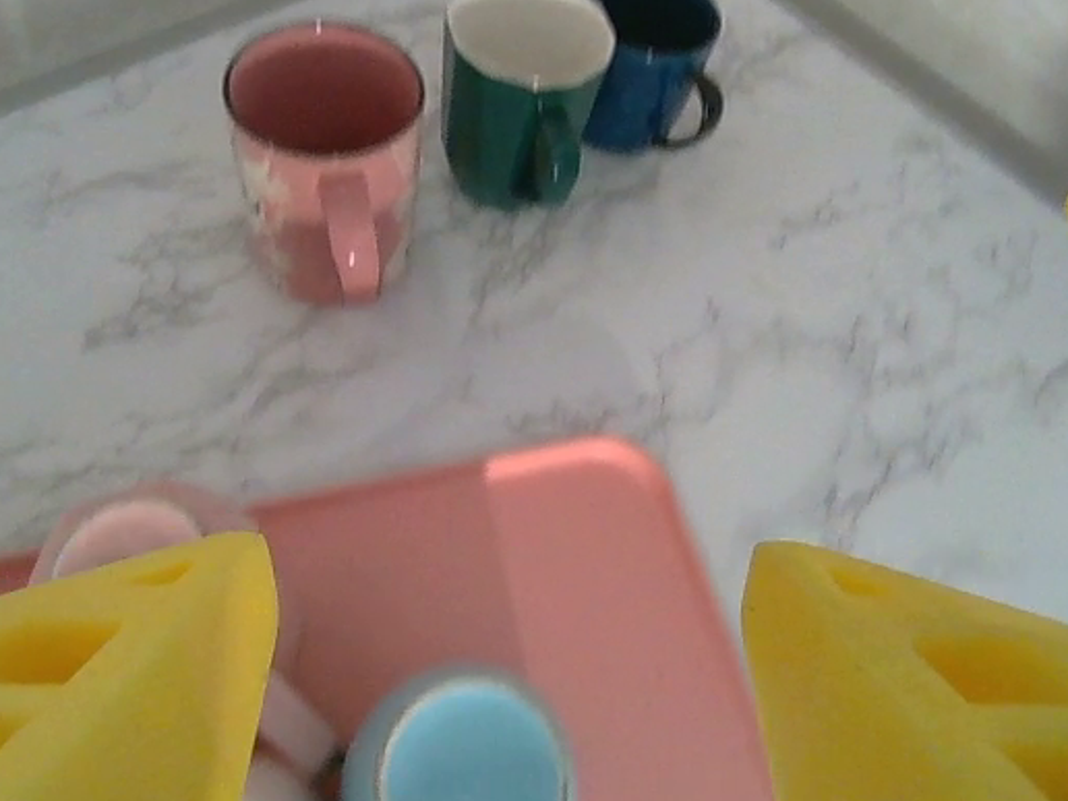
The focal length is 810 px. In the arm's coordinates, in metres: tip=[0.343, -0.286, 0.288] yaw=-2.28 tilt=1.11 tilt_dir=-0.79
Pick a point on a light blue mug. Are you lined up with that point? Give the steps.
Light blue mug: at (458, 750)
Going straight down, the gripper lands at: (423, 749)
Gap right in the picture ≈ 0.011 m
Gap up in the picture ≈ 0.000 m
Picture right, in the arm's axes = (cos(yaw), sin(yaw)) = (cos(-2.28), sin(-2.28)) = (-0.651, -0.759)
Picture up, in the arm's axes = (-sin(yaw), cos(yaw)) = (0.759, -0.651)
Move = gap right · picture right + gap up · picture up = 0.011 · (-0.651, -0.759) + 0.000 · (0.759, -0.651) = (-0.007, -0.008) m
New position = tip + move = (0.343, -0.286) + (-0.007, -0.008) = (0.336, -0.294) m
Distance to move = √((-0.007)² + (-0.008)²) = 0.011 m
Lined up (within 0.02 m)? 0.011 < 0.02, so yes
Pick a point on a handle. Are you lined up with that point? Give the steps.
Handle: at (348, 216)
Going straight down, the gripper lands at: (423, 749)
Gap right in the picture ≈ -0.044 m
Gap up in the picture ≈ 0.191 m
Picture right, in the arm's axes = (cos(yaw), sin(yaw)) = (cos(-2.28), sin(-2.28)) = (-0.651, -0.759)
Picture up, in the arm's axes = (-sin(yaw), cos(yaw)) = (0.759, -0.651)
Move = gap right · picture right + gap up · picture up = -0.044 · (-0.651, -0.759) + 0.191 · (0.759, -0.651) = (0.174, -0.091) m
New position = tip + move = (0.343, -0.286) + (0.174, -0.091) = (0.517, -0.377) m
Distance to move = √(0.174² + (-0.091)²) = 0.196 m
Lined up (within 0.02 m)? 0.196 ≥ 0.02, so no
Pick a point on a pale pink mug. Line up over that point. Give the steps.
Pale pink mug: at (325, 98)
Going straight down, the gripper lands at: (423, 749)
Gap right in the picture ≈ -0.066 m
Gap up in the picture ≈ 0.278 m
Picture right, in the arm's axes = (cos(yaw), sin(yaw)) = (cos(-2.28), sin(-2.28)) = (-0.651, -0.759)
Picture up, in the arm's axes = (-sin(yaw), cos(yaw)) = (0.759, -0.651)
Move = gap right · picture right + gap up · picture up = -0.066 · (-0.651, -0.759) + 0.278 · (0.759, -0.651) = (0.254, -0.131) m
New position = tip + move = (0.343, -0.286) + (0.254, -0.131) = (0.597, -0.417) m
Distance to move = √(0.254² + (-0.131)²) = 0.286 m
Lined up before the move (within 0.02 m)? 0.286 ≥ 0.02, so no
